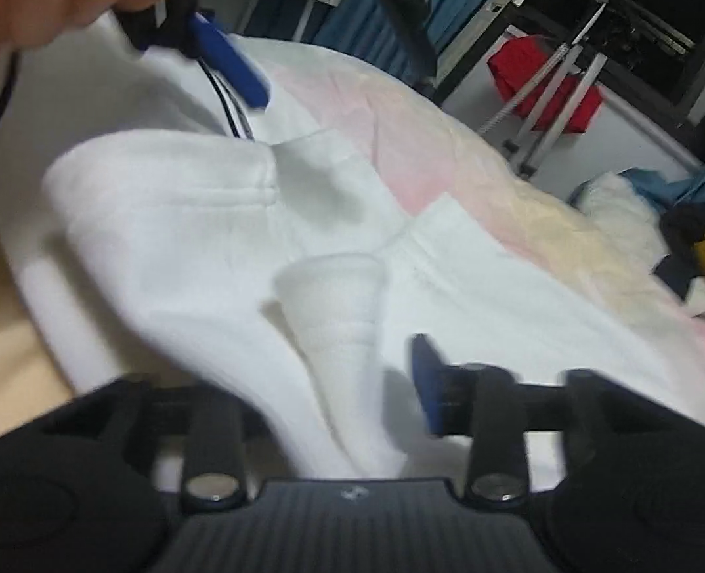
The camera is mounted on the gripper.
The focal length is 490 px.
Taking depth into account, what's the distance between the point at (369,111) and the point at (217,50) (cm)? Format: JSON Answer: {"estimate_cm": 33}
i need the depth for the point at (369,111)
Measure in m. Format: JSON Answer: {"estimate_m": 0.52}
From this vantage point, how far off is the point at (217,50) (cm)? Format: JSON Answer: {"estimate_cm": 20}
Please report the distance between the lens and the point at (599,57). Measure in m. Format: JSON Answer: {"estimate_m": 1.18}
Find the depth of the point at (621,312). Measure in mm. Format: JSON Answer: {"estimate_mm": 472}
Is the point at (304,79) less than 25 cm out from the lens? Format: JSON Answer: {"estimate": false}
